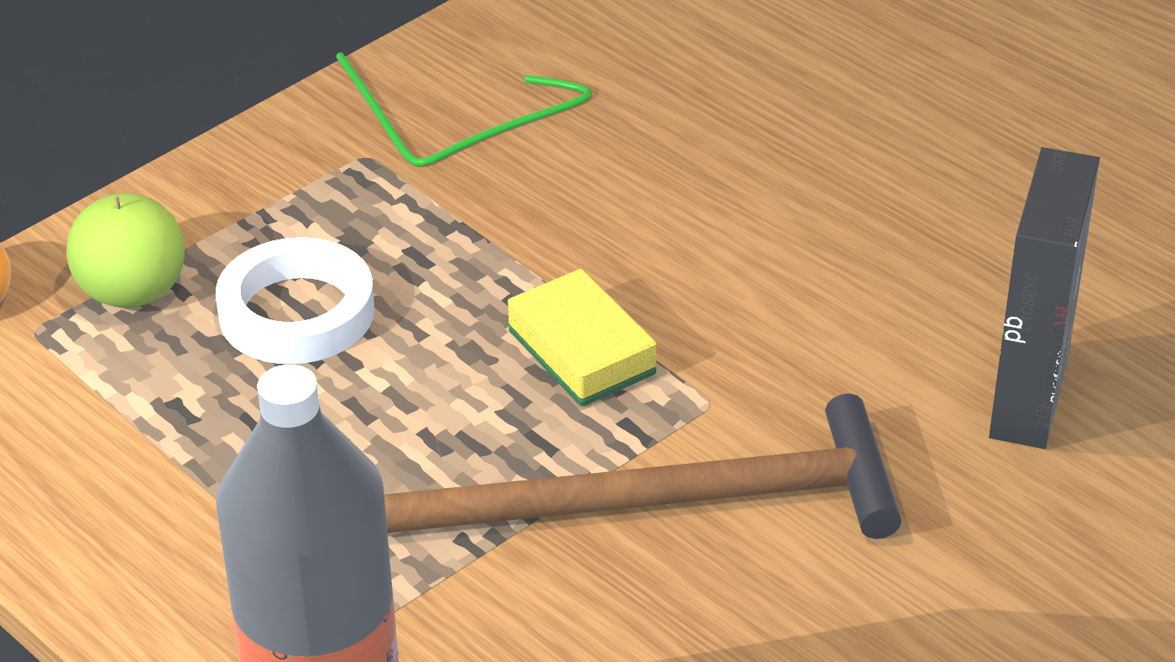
- What's the distance from my viewpoint to pixel (100, 136) (meters)? No need to be exact.
- It's about 3.1 metres away.
- which is deeper the bottle located at (305, 536) or the box located at (1042, 296)
- The box is further away.
- Next, the distance between pixel (814, 441) and the box located at (1042, 296). I need it in meters. No need to be exact.
- That's roughly 0.2 metres.
- Find the real distance, not the image one, between the bottle located at (305, 536) and the hammer located at (675, 484). I need it in meters. No need to be exact.
- It's about 0.4 metres.
- How far off is the hammer located at (675, 484) from whoever took this picture (meters)? No need to be exact.
- Roughly 1.6 metres.
- At what distance from the camera does the sponge located at (582, 337) appear (meters)? No need to be exact.
- Roughly 1.7 metres from the viewpoint.
- Find the depth of pixel (239, 482). I need it in meters. No need to be exact.
- Somewhere near 1.3 metres.
- Would pixel (87, 181) be farther from the viewpoint than pixel (472, 493)? True or false?
- true
